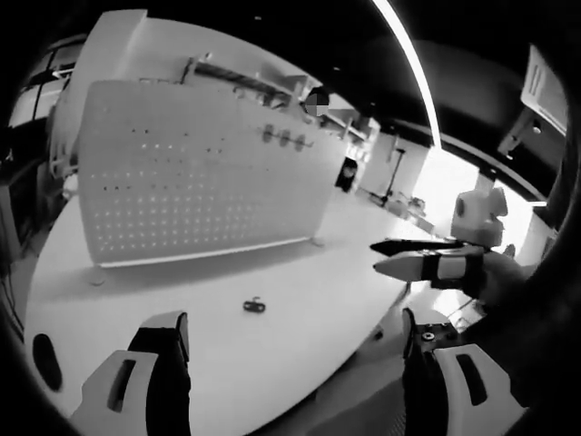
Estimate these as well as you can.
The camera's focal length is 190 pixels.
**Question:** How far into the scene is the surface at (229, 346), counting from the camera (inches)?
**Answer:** 10.1 in.

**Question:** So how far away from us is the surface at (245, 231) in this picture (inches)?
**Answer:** 19.6 in.

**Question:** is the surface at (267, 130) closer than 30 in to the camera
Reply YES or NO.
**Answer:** YES.

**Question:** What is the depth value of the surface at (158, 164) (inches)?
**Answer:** 10.9 in.

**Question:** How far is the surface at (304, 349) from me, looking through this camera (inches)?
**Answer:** 11.5 in.

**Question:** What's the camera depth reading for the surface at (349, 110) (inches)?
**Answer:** 157.0 in.

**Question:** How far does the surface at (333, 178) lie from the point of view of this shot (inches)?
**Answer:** 25.2 in.

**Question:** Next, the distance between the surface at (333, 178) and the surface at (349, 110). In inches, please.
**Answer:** 172.7 in.

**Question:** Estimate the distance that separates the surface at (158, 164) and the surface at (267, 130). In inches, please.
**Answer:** 9.5 in.

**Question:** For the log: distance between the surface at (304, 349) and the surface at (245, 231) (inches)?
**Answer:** 12.7 in.

